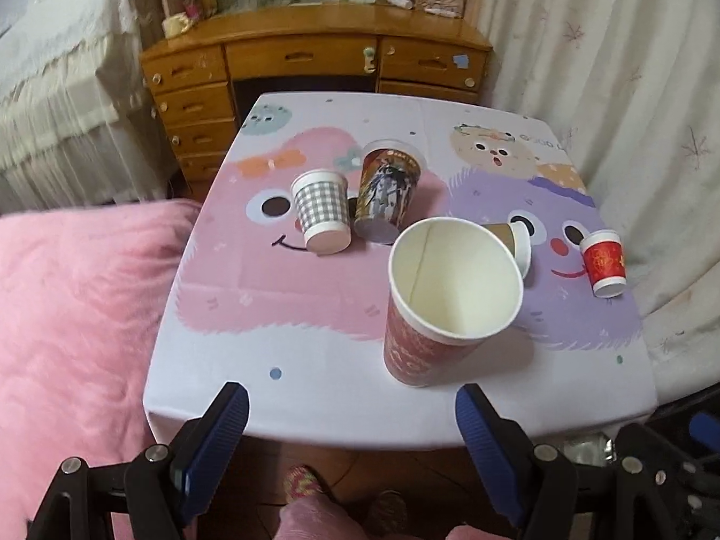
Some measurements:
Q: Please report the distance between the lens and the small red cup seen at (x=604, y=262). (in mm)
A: 364
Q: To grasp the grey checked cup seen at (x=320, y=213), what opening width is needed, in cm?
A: 6.2
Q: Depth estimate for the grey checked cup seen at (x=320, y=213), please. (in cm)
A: 37.0
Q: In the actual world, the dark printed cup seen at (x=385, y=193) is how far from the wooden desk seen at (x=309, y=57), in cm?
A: 83.3
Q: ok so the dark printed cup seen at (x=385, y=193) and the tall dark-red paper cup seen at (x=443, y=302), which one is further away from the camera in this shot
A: dark printed cup
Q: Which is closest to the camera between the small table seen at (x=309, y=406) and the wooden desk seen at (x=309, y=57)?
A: small table
